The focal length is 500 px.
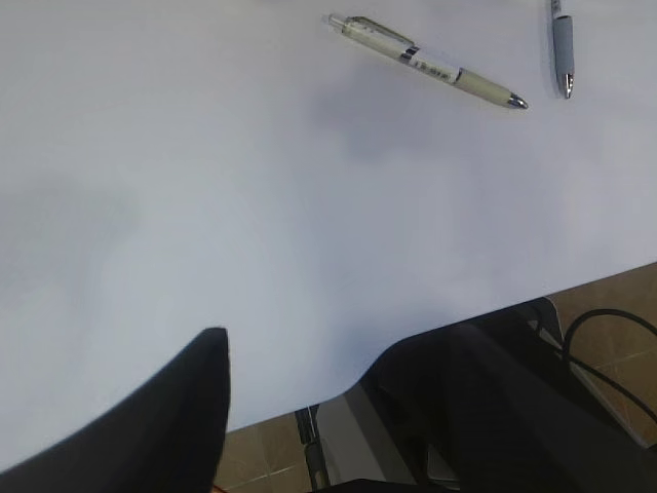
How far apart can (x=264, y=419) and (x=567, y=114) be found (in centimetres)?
29.8

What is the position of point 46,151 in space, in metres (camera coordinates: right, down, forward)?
(-0.177, -0.049, 0.319)

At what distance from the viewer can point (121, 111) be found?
324 millimetres

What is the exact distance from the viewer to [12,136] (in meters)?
0.32

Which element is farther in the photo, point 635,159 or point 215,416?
point 635,159

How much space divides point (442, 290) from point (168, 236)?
18.8 cm

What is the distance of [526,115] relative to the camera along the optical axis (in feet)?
1.17

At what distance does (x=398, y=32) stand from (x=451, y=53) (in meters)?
0.04

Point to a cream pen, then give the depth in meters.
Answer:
(426, 64), 0.340 meters

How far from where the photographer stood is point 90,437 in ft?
0.24

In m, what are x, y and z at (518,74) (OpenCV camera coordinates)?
(0.133, -0.109, 0.357)

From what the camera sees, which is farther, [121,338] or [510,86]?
[510,86]

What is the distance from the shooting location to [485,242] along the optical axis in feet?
1.16

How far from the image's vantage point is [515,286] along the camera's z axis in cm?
35.6

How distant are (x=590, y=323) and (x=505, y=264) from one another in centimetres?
110.3

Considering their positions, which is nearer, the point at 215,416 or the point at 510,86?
the point at 215,416

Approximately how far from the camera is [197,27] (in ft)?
1.08

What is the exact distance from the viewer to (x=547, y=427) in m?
0.08
